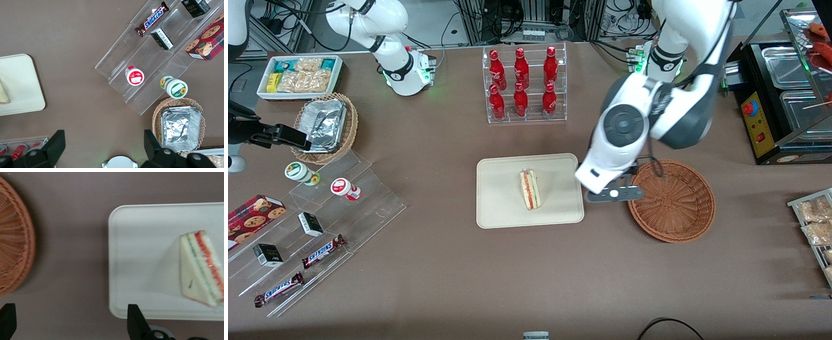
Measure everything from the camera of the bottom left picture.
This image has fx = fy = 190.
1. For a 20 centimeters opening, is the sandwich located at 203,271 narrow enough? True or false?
true
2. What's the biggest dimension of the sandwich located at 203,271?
14.5 centimeters
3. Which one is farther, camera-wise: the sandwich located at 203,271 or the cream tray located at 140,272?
the cream tray
